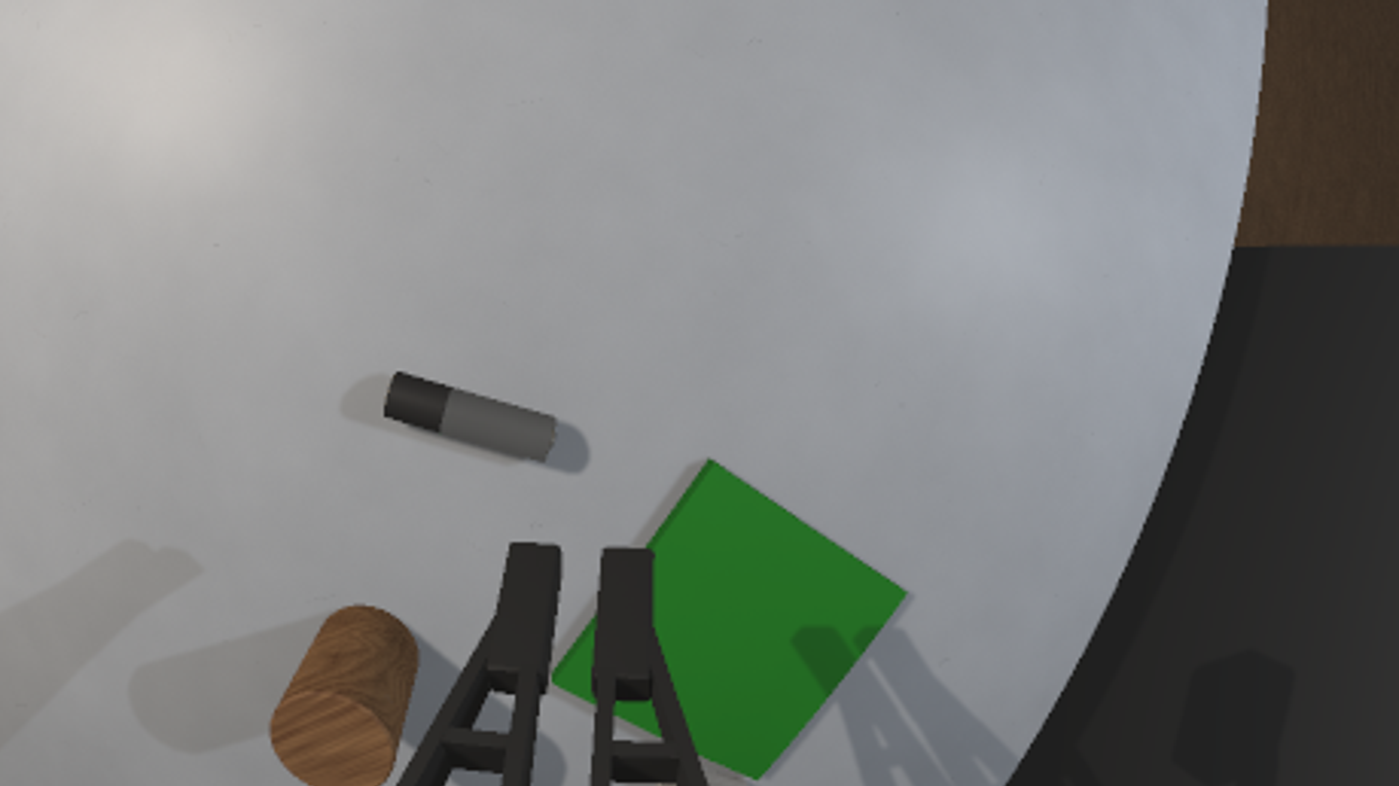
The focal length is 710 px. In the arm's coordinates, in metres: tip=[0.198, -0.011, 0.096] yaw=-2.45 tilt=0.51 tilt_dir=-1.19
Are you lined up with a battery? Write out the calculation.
Battery: at (470, 415)
Spot straight below the gripper: (557, 447)
Offset right in the image ≈ -0.025 m
Offset up in the image ≈ 0.012 m
Image right, in the arm's axes = (cos(yaw), sin(yaw)) = (cos(-2.45), sin(-2.45)) = (-0.770, -0.638)
Image up, in the arm's axes = (-sin(yaw), cos(yaw)) = (0.638, -0.770)
Move = offset right × image right + offset up × image up = -0.025 × (-0.770, -0.638) + 0.012 × (0.638, -0.770) = (0.027, 0.007) m
New position = tip + move = (0.198, -0.011) + (0.027, 0.007) = (0.225, -0.004) m
Length of the move = √(0.027² + 0.007²) = 0.028 m
Lined up (within 0.02 m)? 0.028 ≥ 0.02, so no
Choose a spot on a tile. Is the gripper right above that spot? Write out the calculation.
Tile: at (748, 623)
Spot straight below the gripper: (557, 447)
Offset right in the image ≈ 0.064 m
Offset up in the image ≈ -0.059 m
Image right, in the arm's axes = (cos(yaw), sin(yaw)) = (cos(-2.45), sin(-2.45)) = (-0.770, -0.638)
Image up, in the arm's axes = (-sin(yaw), cos(yaw)) = (0.638, -0.770)
Move = offset right × image right + offset up × image up = 0.064 × (-0.770, -0.638) + (-0.059) × (0.638, -0.770) = (-0.087, 0.005) m
New position = tip + move = (0.198, -0.011) + (-0.087, 0.005) = (0.111, -0.006) m
Length of the move = √((-0.087)² + 0.005²) = 0.087 m
Lined up (within 0.02 m)? 0.087 ≥ 0.02, so no
